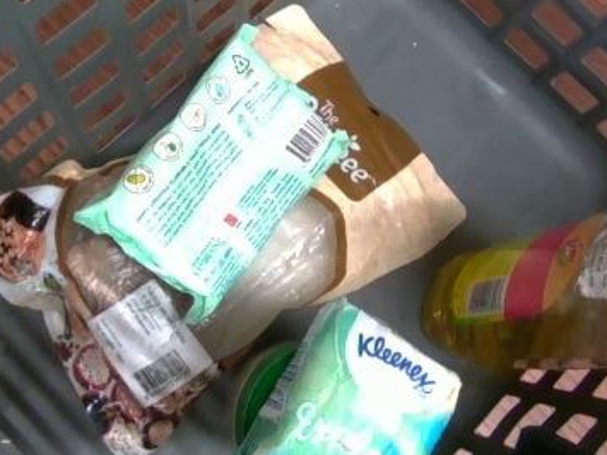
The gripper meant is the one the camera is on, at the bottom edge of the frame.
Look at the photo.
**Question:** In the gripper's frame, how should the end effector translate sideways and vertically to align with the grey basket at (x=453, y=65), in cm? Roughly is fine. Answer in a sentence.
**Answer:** To center the grey basket at (x=453, y=65) on the tool axis, the gripper moves 13cm right and 3cm up.

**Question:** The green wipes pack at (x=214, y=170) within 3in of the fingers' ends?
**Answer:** No.

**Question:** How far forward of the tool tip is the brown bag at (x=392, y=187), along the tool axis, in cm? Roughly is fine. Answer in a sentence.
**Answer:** The axial distance from the jaws to the brown bag at (x=392, y=187) is 21cm.

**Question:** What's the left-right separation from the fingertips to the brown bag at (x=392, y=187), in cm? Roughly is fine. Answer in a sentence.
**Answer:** The lateral shift required before the jaws line up with the brown bag at (x=392, y=187) is 9cm right.

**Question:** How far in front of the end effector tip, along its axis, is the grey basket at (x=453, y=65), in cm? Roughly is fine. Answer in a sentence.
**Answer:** The fingertips would draw even with the grey basket at (x=453, y=65) after a forward move of 27cm.

